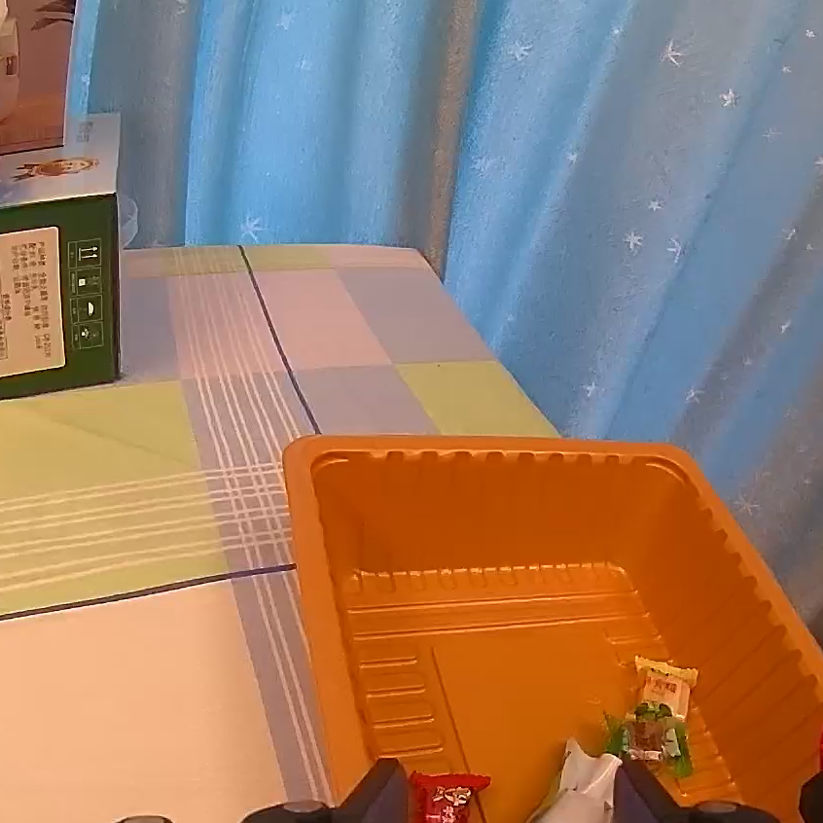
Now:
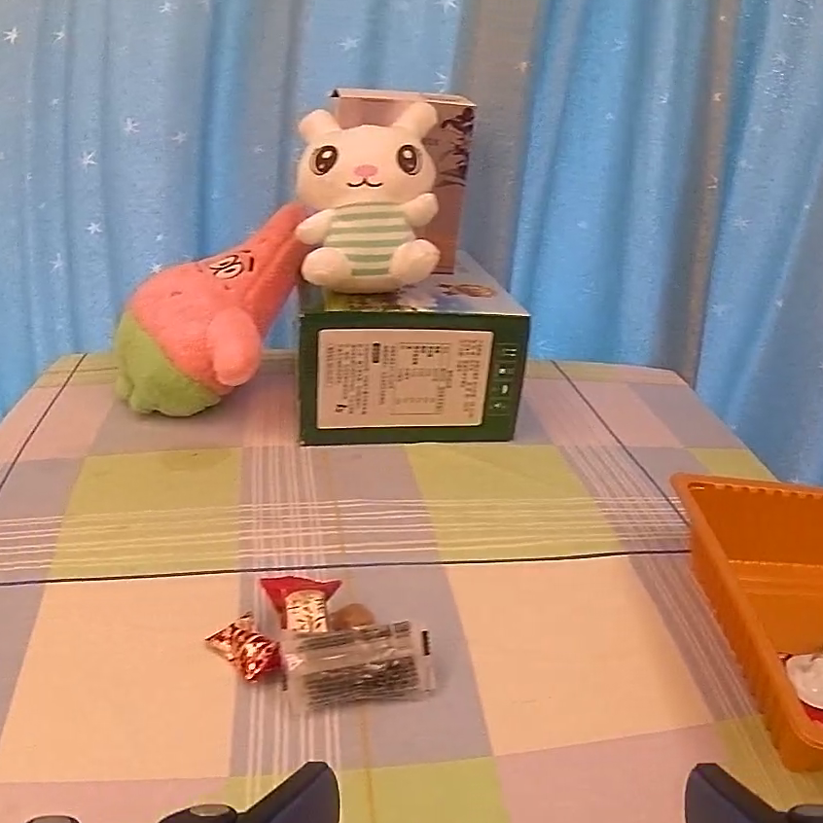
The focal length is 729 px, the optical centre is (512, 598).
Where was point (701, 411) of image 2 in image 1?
[439, 304]
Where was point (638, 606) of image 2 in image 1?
[225, 687]
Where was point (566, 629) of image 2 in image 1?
[90, 752]
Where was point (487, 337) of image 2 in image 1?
[50, 235]
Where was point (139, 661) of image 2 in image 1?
out of view
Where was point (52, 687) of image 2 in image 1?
out of view
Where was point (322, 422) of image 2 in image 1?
out of view
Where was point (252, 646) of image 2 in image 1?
out of view
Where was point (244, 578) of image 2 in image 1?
out of view
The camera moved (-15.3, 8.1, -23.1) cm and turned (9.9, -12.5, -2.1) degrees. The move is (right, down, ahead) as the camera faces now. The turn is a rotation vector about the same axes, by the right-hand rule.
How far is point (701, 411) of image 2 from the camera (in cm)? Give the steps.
In image 1: (439, 304)
Lens distortion: too large to triangulate
Depth ≈ 84.5 cm
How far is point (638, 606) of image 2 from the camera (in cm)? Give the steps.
In image 1: (225, 687)
Lens distortion: too large to triangulate
Depth ≈ 53.5 cm
